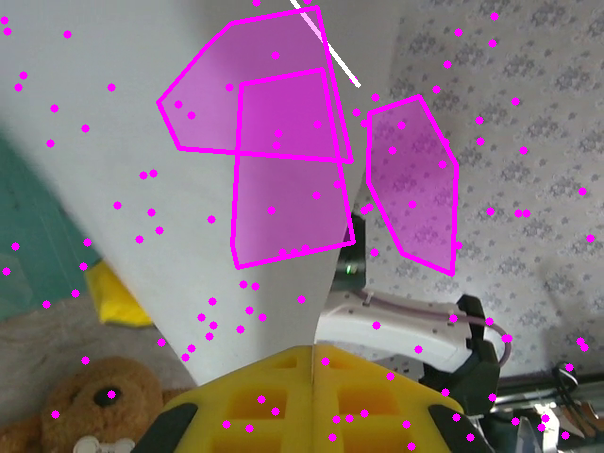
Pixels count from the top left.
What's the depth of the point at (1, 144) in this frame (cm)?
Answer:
44.5
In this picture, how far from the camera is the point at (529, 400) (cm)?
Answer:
70.0
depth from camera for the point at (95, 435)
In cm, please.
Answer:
33.9
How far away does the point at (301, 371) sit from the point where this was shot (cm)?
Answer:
7.5
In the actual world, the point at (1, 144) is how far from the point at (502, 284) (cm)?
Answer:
84.9
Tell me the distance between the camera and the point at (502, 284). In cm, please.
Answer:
74.1
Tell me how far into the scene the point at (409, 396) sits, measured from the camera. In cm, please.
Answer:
6.5
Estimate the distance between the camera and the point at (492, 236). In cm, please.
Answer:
72.7
